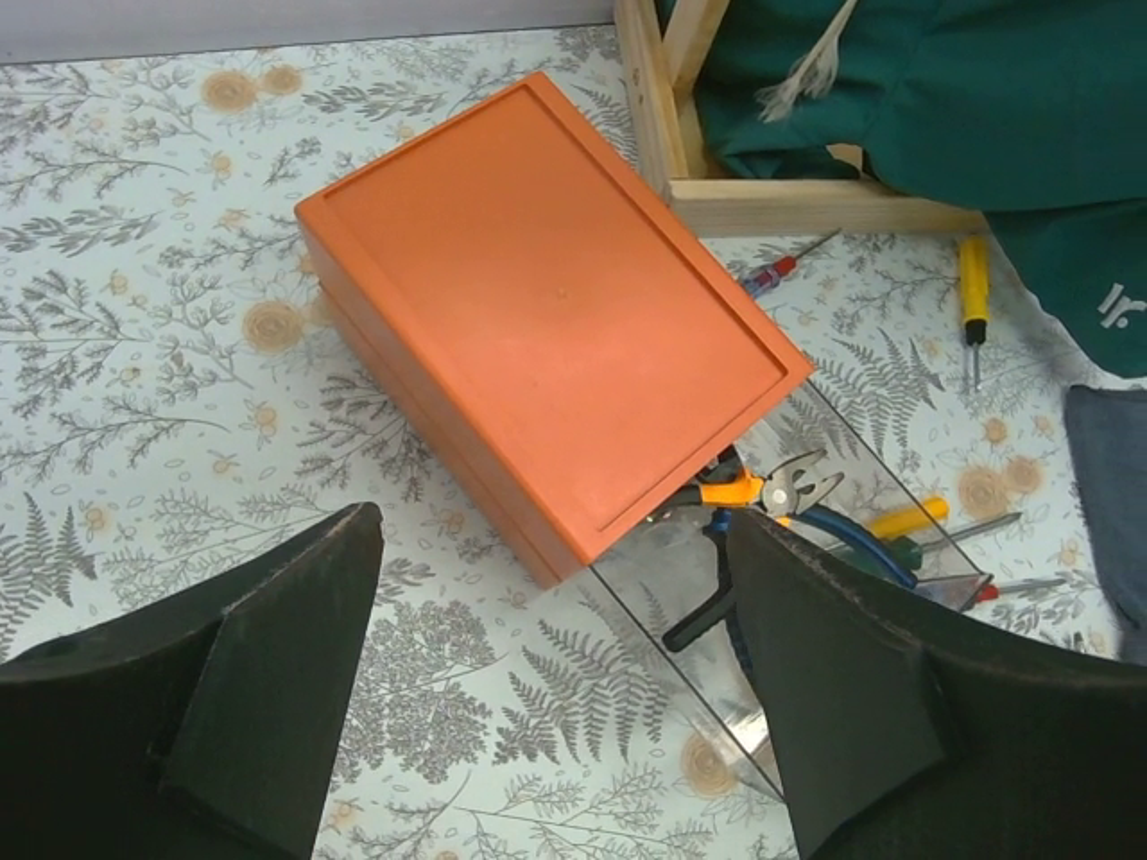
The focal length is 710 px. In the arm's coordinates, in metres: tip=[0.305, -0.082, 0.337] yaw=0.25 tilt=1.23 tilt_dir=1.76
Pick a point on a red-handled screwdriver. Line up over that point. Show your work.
Red-handled screwdriver: at (775, 273)
Where the gripper would land: (470, 631)
Offset right in the image ≈ 0.218 m
Offset up in the image ≈ 0.268 m
Image right, in the arm's axes = (cos(yaw), sin(yaw)) = (cos(0.25), sin(0.25)) = (0.969, 0.247)
Image up, in the arm's axes = (-sin(yaw), cos(yaw)) = (-0.247, 0.969)
Move = offset right × image right + offset up × image up = 0.218 × (0.969, 0.247) + 0.268 × (-0.247, 0.969) = (0.145, 0.314) m
Target = tip + move = (0.305, -0.082) + (0.145, 0.314) = (0.450, 0.232) m
Distance to move = √(0.145² + 0.314²) = 0.346 m
Lined up already (within 0.02 m)? 0.346 ≥ 0.02, so no
